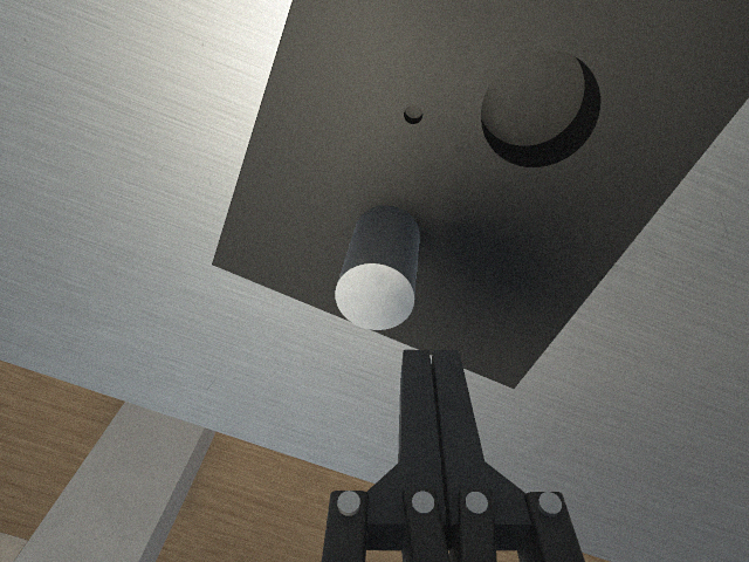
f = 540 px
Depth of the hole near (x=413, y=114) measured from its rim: 0.8 cm
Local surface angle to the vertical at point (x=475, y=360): 90 degrees
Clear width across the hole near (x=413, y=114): 0.7 cm
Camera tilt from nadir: 32 degrees
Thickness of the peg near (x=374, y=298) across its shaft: 2.8 cm
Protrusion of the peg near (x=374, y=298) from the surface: 4.8 cm
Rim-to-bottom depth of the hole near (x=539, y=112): 2.7 cm
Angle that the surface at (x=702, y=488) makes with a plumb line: 90 degrees
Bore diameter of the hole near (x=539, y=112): 4.2 cm
